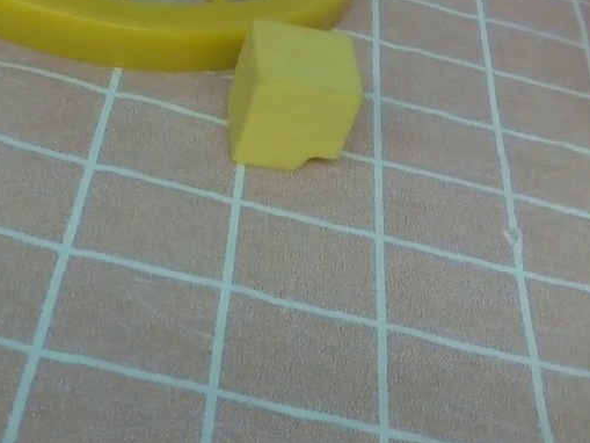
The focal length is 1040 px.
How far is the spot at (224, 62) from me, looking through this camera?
15.0 in
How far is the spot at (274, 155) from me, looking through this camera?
13.8 in
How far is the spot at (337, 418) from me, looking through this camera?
11.1 in
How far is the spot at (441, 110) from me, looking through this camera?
16.1 in
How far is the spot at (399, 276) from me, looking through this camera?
13.1 in
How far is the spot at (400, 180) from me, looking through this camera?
14.5 in
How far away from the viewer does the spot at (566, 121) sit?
16.9 in
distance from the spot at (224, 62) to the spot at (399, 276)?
4.2 in
